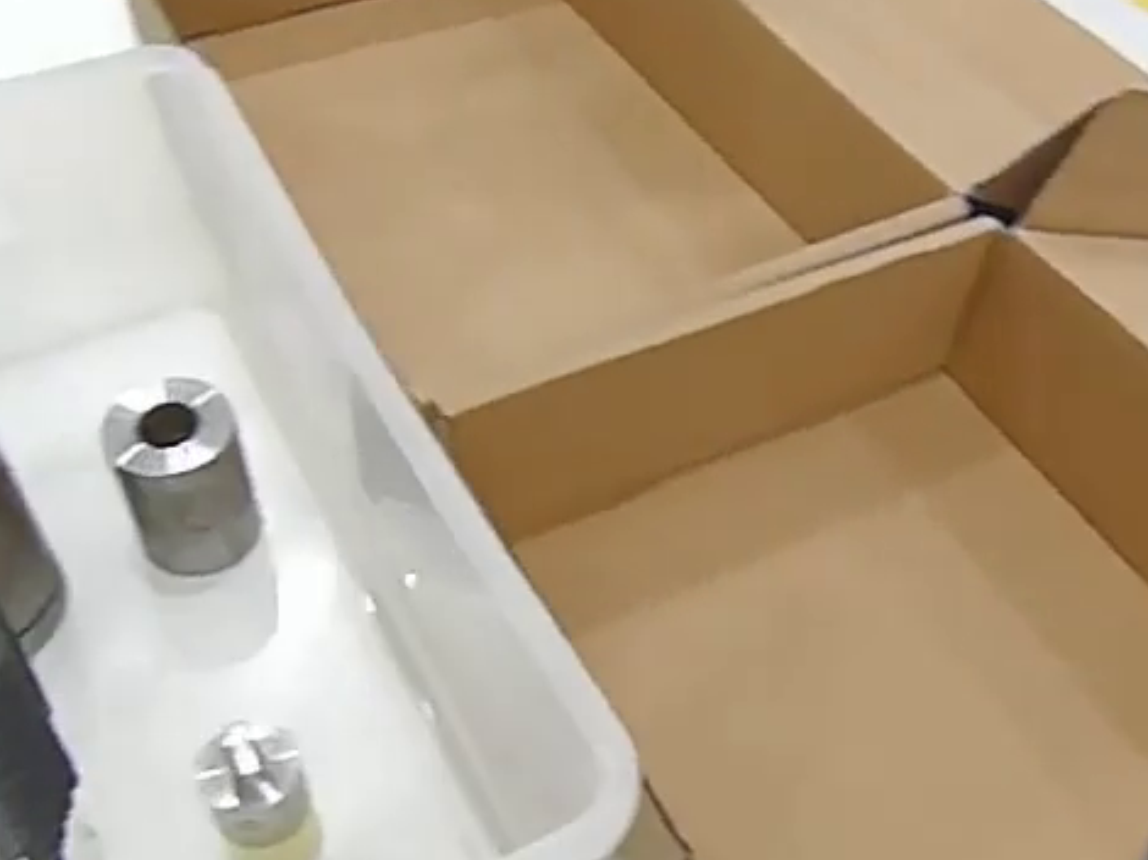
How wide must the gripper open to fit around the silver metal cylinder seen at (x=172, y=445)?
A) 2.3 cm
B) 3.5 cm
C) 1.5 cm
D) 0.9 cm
B
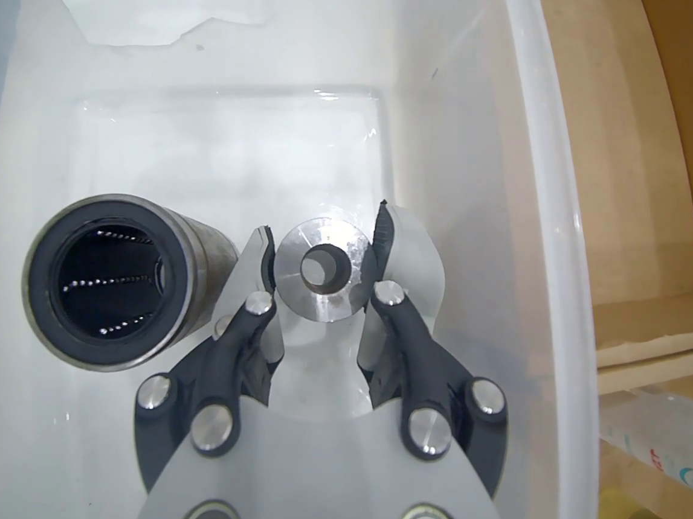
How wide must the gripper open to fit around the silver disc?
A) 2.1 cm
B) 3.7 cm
B
